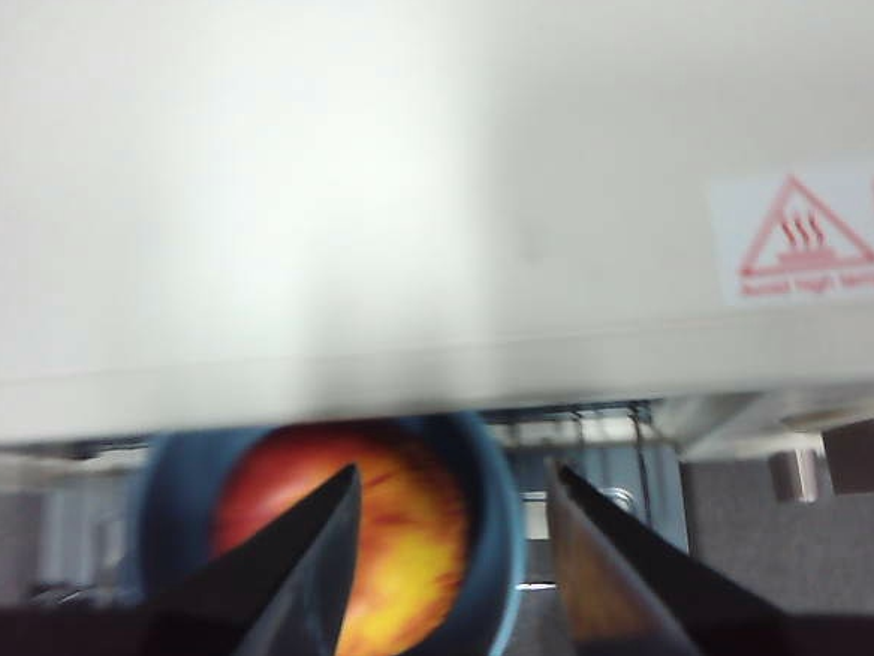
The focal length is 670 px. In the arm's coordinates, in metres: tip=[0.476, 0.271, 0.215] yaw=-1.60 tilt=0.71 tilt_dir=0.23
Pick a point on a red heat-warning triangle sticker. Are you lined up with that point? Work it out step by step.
Red heat-warning triangle sticker: at (816, 231)
Where the gripper would land if it went straight down: (503, 508)
Offset right in the image: about 0.064 m
Offset up in the image: about 0.037 m
Image right, in the arm's axes = (cos(yaw), sin(yaw)) = (cos(-1.60), sin(-1.60)) = (-0.029, -1.000)
Image up, in the arm's axes = (-sin(yaw), cos(yaw)) = (1.000, -0.029)
Move = offset right * image right + offset up * image up = 0.064 * (-0.029, -1.000) + 0.037 * (1.000, -0.029) = (0.035, -0.065) m
New position = tip + move = (0.476, 0.271) + (0.035, -0.065) = (0.511, 0.206) m
Distance to move = sqrt(0.035^2 + (-0.065)^2) = 0.074 m
Lined up (within 0.02 m)? 0.074 >= 0.02, so no
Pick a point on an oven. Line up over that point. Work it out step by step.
Oven: at (343, 189)
Where the gripper would land if it went straight down: (503, 508)
Offset right in the image: about -0.019 m
Offset up in the image: about 0.052 m
Image right, in the arm's axes = (cos(yaw), sin(yaw)) = (cos(-1.60), sin(-1.60)) = (-0.029, -1.000)
Image up, in the arm's axes = (-sin(yaw), cos(yaw)) = (1.000, -0.029)
Move = offset right * image right + offset up * image up = -0.019 * (-0.029, -1.000) + 0.052 * (1.000, -0.029) = (0.053, 0.017) m
New position = tip + move = (0.476, 0.271) + (0.053, 0.017) = (0.529, 0.288) m
Distance to move = sqrt(0.053^2 + 0.017^2) = 0.056 m
Lined up before the move (within 0.02 m)? 0.056 >= 0.02, so no
